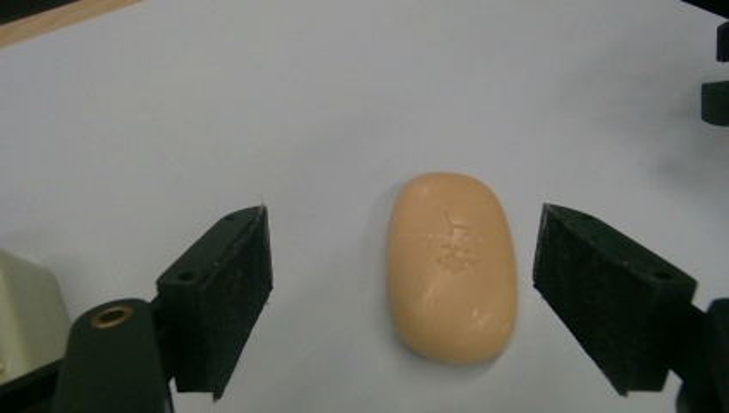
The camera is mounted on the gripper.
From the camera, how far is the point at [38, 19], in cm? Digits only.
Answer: 29.9
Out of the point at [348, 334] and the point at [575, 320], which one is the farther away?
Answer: point at [348, 334]
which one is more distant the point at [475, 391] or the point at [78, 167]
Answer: point at [78, 167]
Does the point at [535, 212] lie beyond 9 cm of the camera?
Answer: yes
